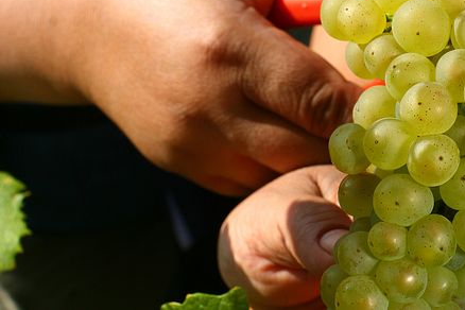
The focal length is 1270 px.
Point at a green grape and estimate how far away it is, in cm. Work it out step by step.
Location: (401, 200)
Edges: (374, 195), (433, 204)
Span in pixels = √((433 − 374)² + (204 − 195)²) = 60 px
Physical span ≈ 1.5 cm
Distance from the camera = focal length × physical span / span in pixels = 1270 × 1.5 / 60 = 31.8 cm
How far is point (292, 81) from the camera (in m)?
0.397
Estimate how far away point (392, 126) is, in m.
0.309
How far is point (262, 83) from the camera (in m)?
0.400
